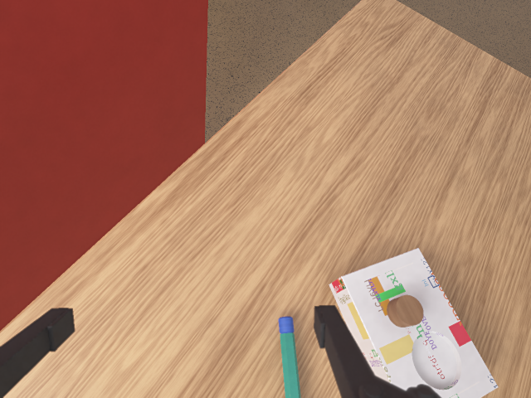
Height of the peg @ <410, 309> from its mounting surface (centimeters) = 1.2
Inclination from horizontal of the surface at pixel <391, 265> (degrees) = 0
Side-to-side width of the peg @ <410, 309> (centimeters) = 1.9
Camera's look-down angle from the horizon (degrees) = 61
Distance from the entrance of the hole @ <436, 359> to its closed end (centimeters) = 0.5
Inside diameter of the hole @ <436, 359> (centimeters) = 3.5
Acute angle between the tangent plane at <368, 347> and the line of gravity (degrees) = 1
